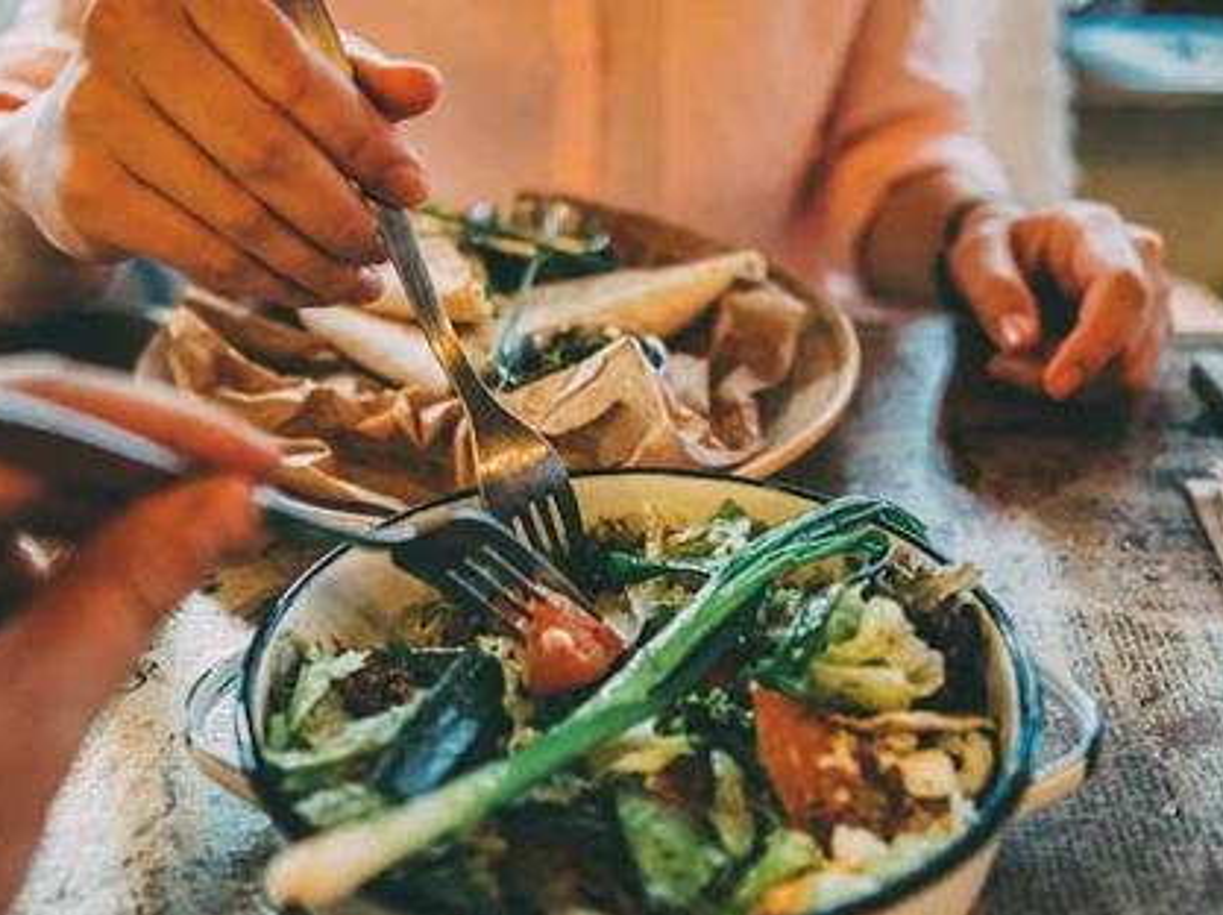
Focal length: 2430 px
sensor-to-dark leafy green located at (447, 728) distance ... 62.2 cm
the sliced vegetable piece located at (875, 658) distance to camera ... 64.4 cm
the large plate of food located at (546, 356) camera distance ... 86.8 cm
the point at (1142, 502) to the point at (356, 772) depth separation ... 24.9 cm
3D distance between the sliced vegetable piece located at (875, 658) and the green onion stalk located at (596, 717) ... 8.2 cm
